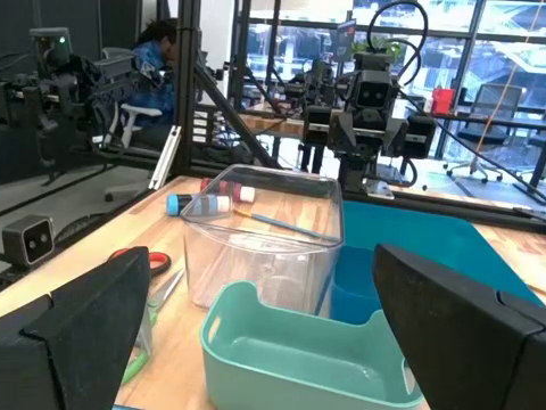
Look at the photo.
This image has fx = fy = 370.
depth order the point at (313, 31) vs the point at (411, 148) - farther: point at (313, 31)
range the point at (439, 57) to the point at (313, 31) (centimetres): 140.5
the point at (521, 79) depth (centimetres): 414.9
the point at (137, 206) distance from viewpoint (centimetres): 60.4
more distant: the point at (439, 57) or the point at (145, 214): point at (439, 57)
